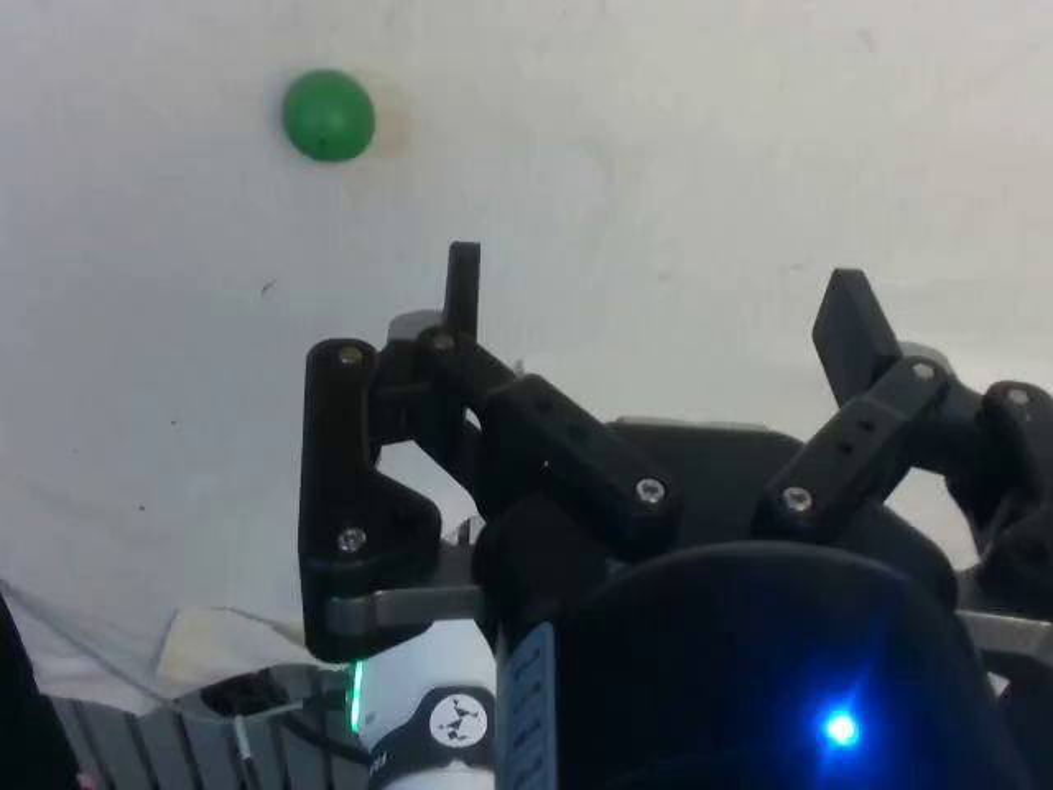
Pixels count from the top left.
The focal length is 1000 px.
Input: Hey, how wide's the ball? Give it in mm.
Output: The physical width of the ball comes out to 44 millimetres.
